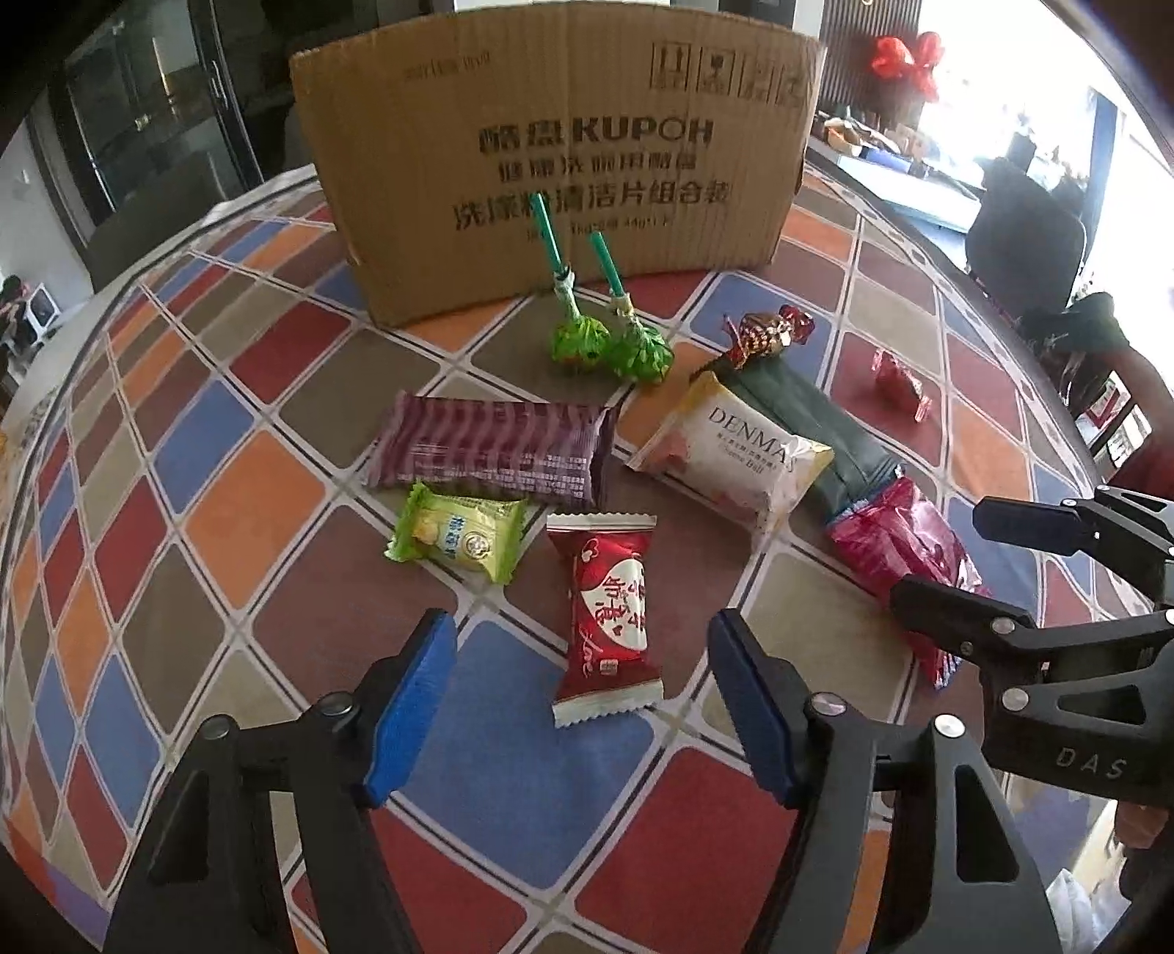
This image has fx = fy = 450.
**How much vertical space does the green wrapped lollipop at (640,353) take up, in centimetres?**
4.7 cm.

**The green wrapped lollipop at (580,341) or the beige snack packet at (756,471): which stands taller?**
The green wrapped lollipop.

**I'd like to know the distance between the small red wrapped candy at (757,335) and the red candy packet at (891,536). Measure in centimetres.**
9.5 cm.

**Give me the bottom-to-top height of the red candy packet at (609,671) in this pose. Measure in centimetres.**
2.0 cm.

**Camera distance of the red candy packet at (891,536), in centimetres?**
13.3 cm.

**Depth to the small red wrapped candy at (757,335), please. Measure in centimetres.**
16.6 cm.

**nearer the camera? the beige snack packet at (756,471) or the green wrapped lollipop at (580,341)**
The beige snack packet.

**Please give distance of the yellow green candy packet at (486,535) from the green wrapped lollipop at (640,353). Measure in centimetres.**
9.0 cm.

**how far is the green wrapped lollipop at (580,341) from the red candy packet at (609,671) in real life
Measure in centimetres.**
12.2 cm.

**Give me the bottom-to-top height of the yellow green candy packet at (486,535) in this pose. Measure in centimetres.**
1.6 cm.

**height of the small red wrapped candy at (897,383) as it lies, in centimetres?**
1.7 cm.

